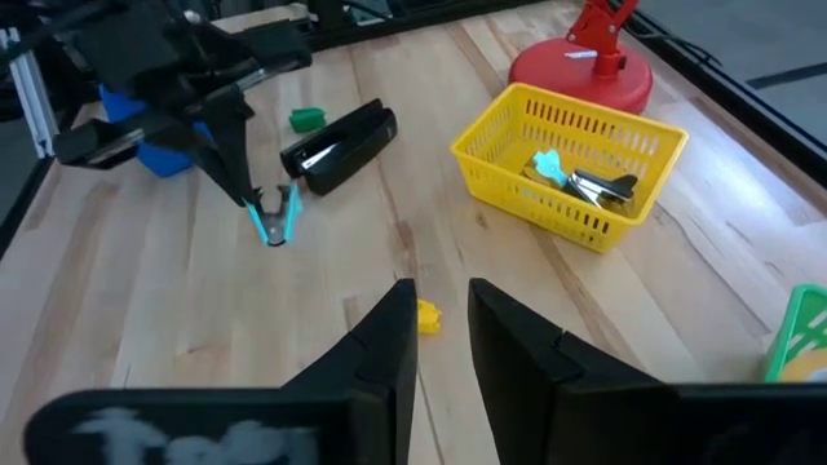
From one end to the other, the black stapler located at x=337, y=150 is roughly 0.116 meters.
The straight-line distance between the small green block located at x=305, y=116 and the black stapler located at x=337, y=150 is 0.091 meters.
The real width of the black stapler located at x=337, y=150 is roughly 0.054 meters.
